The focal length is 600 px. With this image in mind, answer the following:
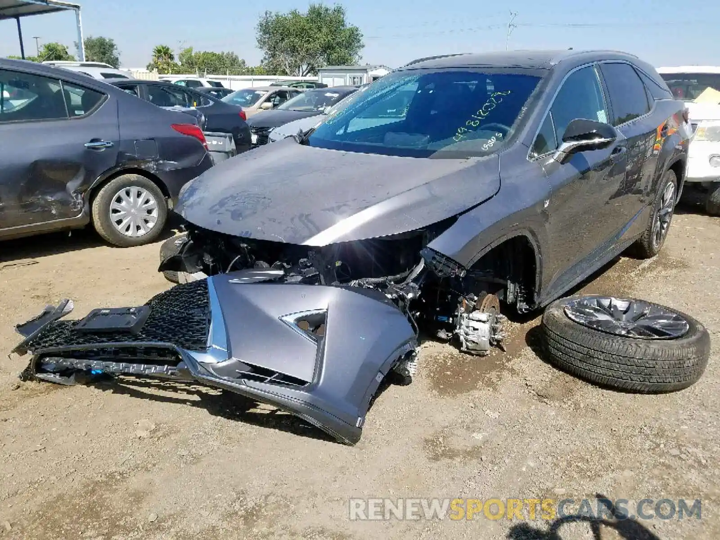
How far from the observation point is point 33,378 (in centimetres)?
321

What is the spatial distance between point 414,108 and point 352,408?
7.59ft

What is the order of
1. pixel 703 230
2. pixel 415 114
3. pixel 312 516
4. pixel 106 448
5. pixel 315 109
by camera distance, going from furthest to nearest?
1. pixel 315 109
2. pixel 703 230
3. pixel 415 114
4. pixel 106 448
5. pixel 312 516

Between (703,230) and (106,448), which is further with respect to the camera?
(703,230)

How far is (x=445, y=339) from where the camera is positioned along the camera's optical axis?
3.79 m

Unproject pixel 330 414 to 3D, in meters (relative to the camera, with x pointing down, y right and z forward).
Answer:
(0.59, -0.12, 2.45)

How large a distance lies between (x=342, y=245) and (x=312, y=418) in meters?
0.88

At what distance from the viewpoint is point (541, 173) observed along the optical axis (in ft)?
11.5

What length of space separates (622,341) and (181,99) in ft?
29.0

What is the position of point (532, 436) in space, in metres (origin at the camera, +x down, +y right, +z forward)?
(0.82, 0.84, 2.95)

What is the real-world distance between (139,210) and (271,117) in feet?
24.4

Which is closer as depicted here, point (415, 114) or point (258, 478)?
point (258, 478)

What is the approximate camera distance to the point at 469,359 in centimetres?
372

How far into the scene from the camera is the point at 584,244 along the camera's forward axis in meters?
4.10

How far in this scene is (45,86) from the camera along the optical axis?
5336 mm

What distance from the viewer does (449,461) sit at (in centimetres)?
274

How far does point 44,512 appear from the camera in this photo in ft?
7.81

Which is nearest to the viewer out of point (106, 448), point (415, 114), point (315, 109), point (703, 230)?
point (106, 448)

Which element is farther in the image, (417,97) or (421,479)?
(417,97)

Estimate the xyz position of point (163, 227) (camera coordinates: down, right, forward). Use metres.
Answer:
(-0.44, -2.07, 6.35)

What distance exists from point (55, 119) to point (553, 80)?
420 cm

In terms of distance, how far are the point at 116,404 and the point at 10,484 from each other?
679 millimetres

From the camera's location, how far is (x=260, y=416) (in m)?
3.03
